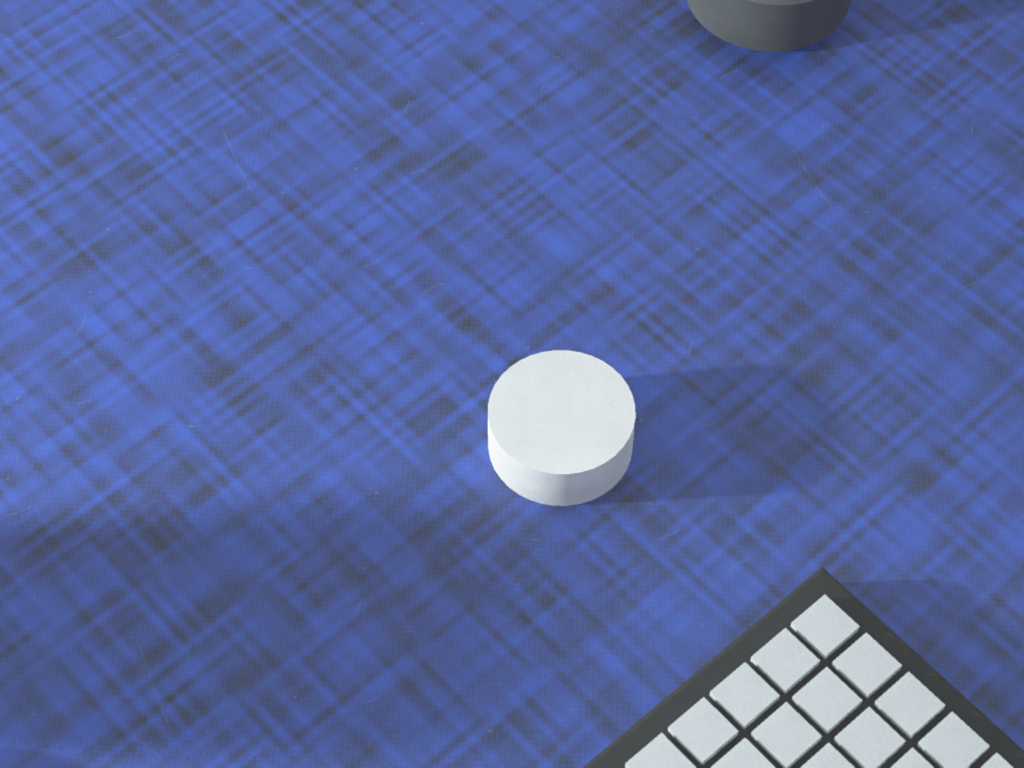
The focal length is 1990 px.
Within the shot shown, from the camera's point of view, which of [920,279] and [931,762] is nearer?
[931,762]

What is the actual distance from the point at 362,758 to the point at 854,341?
0.803 feet

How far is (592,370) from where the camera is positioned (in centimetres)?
71.5

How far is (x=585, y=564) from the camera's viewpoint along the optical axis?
2.282 feet

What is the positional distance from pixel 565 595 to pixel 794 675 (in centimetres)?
8.5

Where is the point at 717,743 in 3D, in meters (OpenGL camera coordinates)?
(0.066, -0.116, -0.640)

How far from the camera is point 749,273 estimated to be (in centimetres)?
76.6

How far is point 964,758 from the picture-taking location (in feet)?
2.089

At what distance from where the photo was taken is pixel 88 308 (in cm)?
75.8

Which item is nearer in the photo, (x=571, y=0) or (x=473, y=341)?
(x=473, y=341)

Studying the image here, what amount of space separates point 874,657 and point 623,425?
119mm

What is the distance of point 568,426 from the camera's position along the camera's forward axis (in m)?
0.701

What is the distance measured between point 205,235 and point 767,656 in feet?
0.918

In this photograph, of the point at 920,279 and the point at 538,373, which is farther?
the point at 920,279

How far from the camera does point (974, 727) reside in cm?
64.6

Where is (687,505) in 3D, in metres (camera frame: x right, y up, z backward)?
(0.063, -0.043, -0.709)

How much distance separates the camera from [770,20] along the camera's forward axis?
0.811m

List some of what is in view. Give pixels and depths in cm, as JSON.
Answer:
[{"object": "cap", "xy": [561, 427], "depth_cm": 70.1}]
